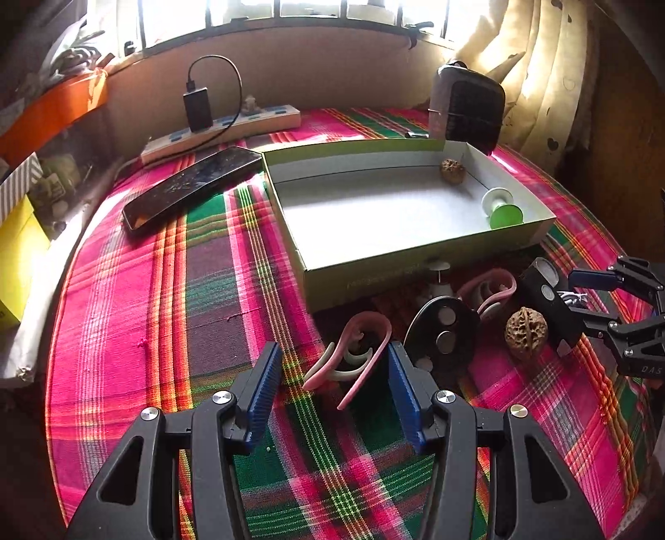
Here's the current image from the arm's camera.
- which nearer the walnut near column 526, row 332 or the spot at column 479, row 194: the walnut near column 526, row 332
- distance camera to the black oval disc near column 443, row 332: 108 mm
- sensor-to-pink ear-hook clip near column 349, row 357 distance: 118 mm
